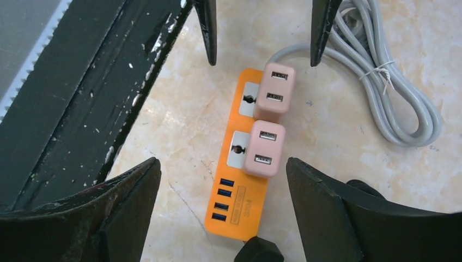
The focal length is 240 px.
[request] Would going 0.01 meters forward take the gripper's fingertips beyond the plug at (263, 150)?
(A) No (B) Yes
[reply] (A)
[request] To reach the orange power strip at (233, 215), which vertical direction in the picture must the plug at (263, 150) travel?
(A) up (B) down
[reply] (B)
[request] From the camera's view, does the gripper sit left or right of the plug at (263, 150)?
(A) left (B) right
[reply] (A)
